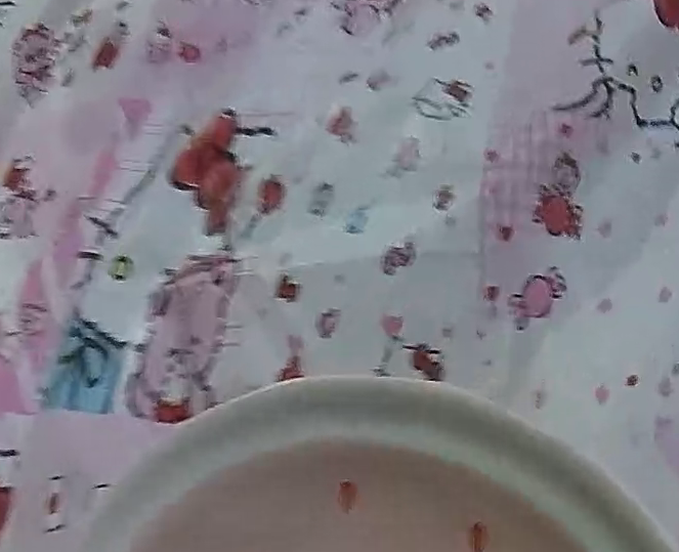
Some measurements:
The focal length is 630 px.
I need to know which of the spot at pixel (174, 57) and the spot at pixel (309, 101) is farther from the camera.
spot at pixel (174, 57)
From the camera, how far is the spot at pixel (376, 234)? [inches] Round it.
7
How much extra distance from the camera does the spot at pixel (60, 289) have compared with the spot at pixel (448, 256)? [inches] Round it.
4
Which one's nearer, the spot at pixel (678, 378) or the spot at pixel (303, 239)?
spot at pixel (678, 378)
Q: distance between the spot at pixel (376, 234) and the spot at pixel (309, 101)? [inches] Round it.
3
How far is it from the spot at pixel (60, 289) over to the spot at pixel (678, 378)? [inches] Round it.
9
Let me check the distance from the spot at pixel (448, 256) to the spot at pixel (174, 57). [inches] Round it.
9
